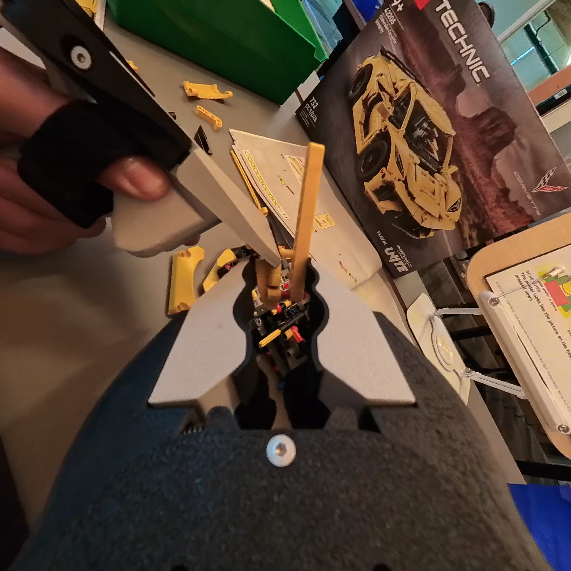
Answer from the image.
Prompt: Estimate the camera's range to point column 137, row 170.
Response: 93 millimeters

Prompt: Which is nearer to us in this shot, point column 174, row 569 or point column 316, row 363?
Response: Point column 174, row 569

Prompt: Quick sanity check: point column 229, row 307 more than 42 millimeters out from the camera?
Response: Yes

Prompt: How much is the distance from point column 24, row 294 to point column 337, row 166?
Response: 469 millimeters

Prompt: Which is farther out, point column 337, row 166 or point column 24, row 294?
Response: Point column 337, row 166

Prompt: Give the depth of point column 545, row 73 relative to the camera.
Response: 2974 millimeters

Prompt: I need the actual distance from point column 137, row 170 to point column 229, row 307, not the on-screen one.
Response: 64 millimeters

